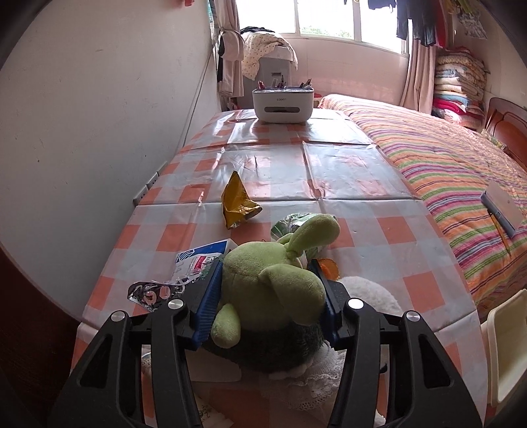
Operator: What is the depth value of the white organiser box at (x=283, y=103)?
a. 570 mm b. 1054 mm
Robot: a
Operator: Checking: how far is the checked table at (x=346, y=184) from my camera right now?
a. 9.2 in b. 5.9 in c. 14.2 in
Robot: c
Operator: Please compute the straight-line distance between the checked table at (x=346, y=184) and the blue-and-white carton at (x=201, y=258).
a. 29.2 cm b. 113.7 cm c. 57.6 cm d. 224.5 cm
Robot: a
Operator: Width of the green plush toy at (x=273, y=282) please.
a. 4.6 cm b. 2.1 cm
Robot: b
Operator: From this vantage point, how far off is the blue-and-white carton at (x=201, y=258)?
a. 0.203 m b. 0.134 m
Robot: a
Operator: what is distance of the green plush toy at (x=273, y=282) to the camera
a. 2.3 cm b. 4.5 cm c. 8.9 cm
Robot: c
